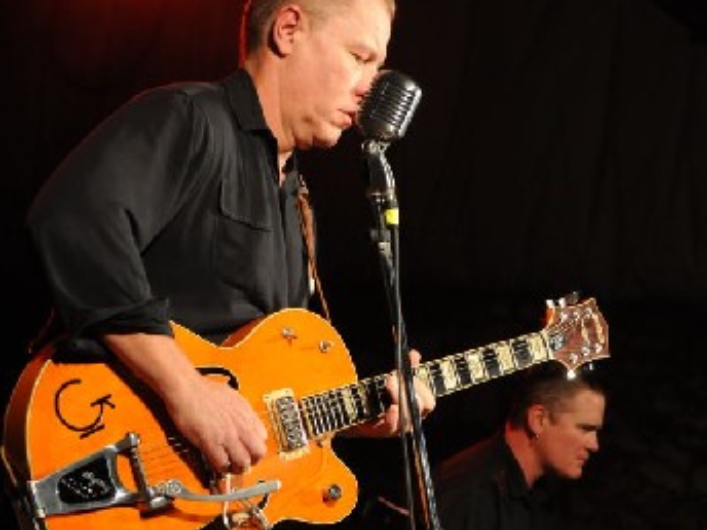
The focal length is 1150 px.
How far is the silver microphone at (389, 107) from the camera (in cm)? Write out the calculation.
Edge pixels: (398, 71), (363, 141)
True size across the view ≈ 16.3 cm
Apparent size = √((398 - 363)² + (141 - 71)²) = 78 px
Depth = focal length · true size / apparent size = 1150 · 16.3 / 78 = 240.3 cm
